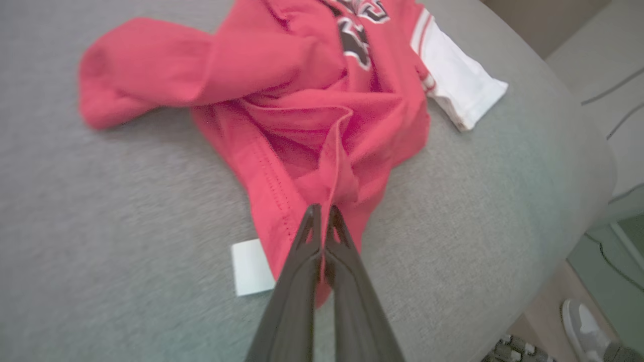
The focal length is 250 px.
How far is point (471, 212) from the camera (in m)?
0.188
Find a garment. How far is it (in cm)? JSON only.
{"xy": [300, 86], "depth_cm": 13.7}
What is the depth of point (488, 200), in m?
0.199
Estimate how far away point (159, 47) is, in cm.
11.6
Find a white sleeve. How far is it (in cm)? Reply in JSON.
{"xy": [466, 91], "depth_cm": 22.9}
